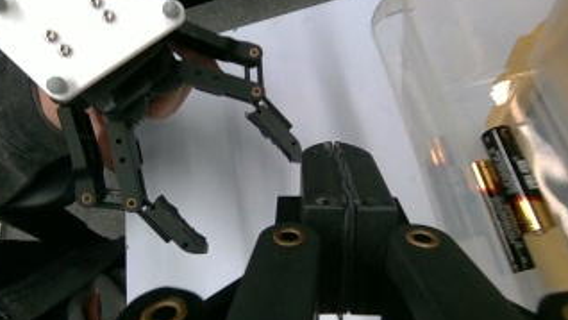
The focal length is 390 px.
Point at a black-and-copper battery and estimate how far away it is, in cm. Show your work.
Location: (522, 192)
Opposite edges: (494, 127), (540, 234)
Size in pixels = sqrt((540 - 494)**2 + (234 - 127)**2) = 116 px
True size ~ 5.0 cm
Depth = focal length * true size / size in pixels = 390 * 5.0 / 116 = 16.8 cm
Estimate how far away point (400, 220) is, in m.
0.08
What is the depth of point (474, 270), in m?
0.07
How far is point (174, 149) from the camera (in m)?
0.36
